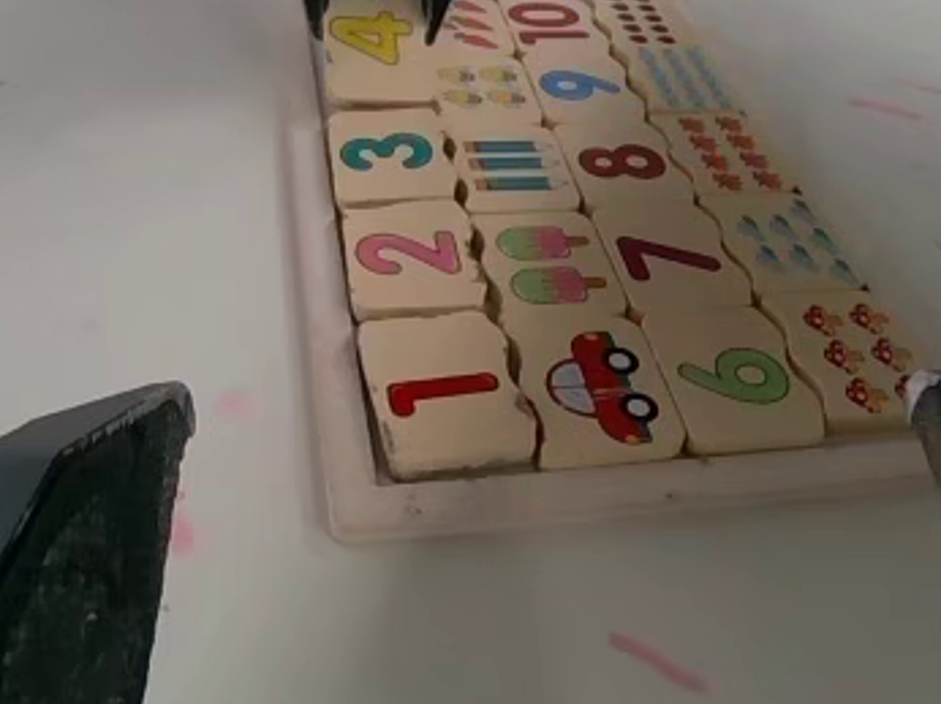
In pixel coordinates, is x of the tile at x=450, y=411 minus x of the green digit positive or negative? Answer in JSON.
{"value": "negative"}

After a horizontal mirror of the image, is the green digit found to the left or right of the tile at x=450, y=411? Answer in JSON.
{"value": "left"}

